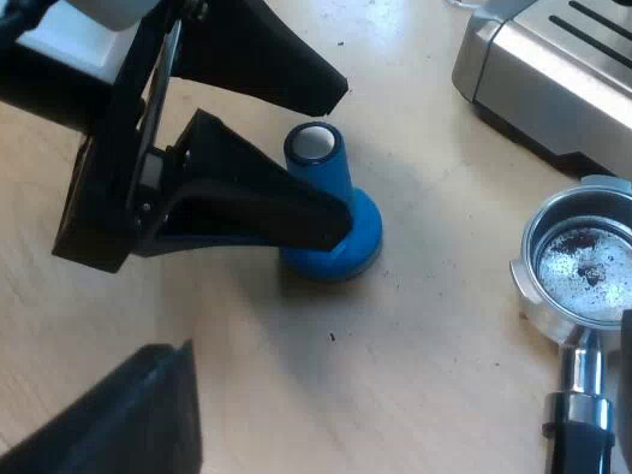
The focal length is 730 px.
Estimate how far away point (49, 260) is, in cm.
35.5
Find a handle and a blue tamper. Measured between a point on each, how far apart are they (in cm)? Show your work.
Handle: at (580, 446), depth ≈ 26.2 cm
Blue tamper: at (314, 147), depth ≈ 30.1 cm
Offset in the image plane ≈ 14.8 cm
Depth offset = 30.1 − 26.2 = 3.9 cm
Straight-line distance = √(offset in the image plane² + depth offset²) = √(14.8² + 3.9²) = 15.3 cm
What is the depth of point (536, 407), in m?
0.307
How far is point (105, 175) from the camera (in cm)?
22.0
